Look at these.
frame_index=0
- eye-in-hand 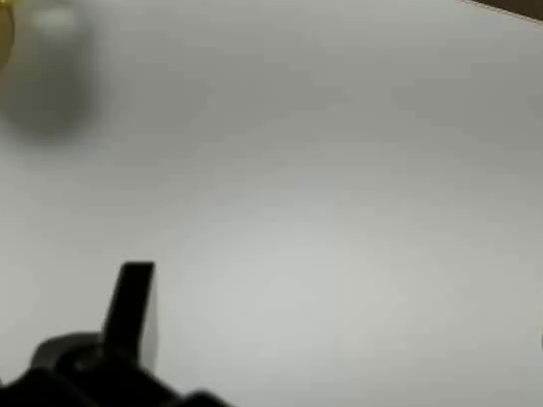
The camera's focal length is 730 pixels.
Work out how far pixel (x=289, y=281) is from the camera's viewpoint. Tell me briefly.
64.7cm or so.
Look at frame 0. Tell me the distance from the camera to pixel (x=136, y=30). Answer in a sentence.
I'd say 57.4cm.
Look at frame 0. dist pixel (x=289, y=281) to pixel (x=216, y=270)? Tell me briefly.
Roughly 6.6cm.
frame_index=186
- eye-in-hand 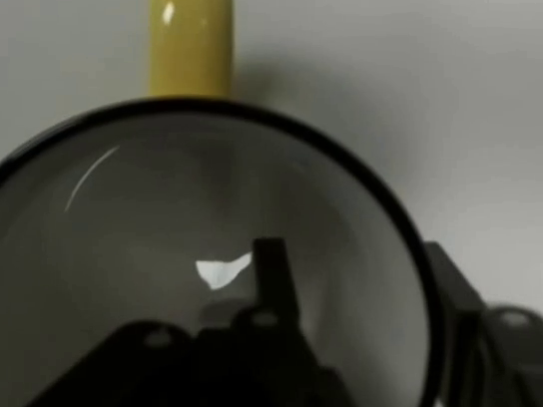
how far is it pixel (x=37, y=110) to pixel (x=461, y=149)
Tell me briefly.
About 13.0cm.
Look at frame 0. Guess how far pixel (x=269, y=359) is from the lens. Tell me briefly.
Looks like 67.3cm.
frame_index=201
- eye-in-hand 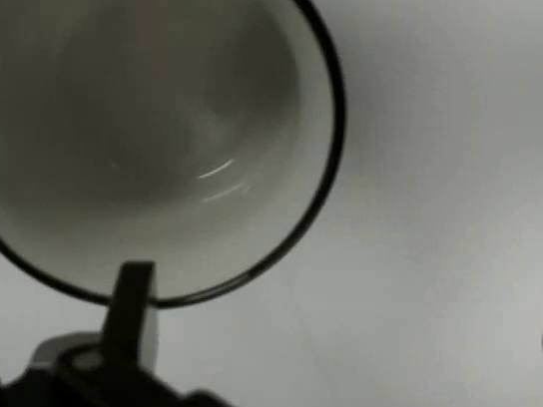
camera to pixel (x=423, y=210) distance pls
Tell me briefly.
About 28.1cm.
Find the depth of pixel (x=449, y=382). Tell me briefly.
Roughly 30.5cm from the viewpoint.
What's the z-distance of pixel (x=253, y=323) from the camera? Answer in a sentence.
Pixel (x=253, y=323) sits about 29.3cm away.
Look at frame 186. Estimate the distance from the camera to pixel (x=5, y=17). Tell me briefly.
20.8cm from the camera.
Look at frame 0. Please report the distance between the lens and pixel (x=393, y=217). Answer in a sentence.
It's 62.7cm away.
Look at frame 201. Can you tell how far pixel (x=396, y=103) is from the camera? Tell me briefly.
Approximately 26.8cm.
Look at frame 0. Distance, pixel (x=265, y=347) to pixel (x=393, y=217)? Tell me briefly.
approx 16.7cm
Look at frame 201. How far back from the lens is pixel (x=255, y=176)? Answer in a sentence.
The depth is 24.7cm.
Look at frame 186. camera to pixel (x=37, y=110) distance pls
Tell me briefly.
Looks like 21.5cm.
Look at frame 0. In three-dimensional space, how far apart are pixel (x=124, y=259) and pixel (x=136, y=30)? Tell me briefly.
Somewhere around 20.0cm.
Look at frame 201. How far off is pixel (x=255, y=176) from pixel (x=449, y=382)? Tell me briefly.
12.8cm
